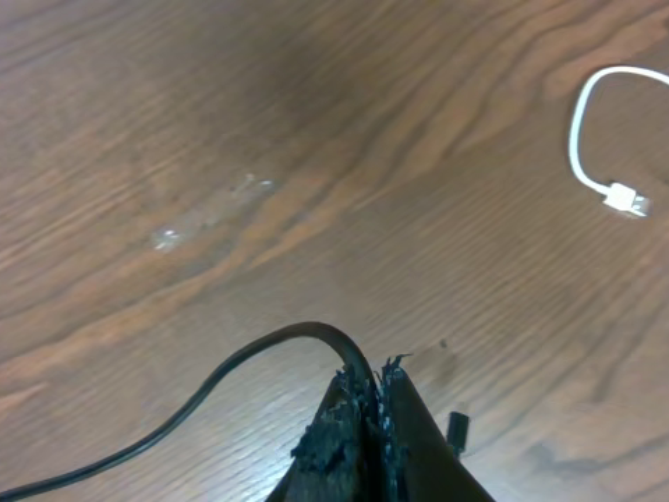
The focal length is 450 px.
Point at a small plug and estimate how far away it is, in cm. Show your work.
Position in the image: (625, 201)
Endpoints: (609, 192), (648, 210)
Apparent size = √((648 - 609)² + (210 - 192)²) = 43 px
Actual size ≈ 2.9 cm
Distance from the camera = focal length · actual size / apparent size = 450 · 2.9 / 43 = 30.3 cm
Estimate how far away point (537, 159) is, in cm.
29.5
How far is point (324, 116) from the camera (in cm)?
29.4
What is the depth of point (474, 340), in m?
0.282
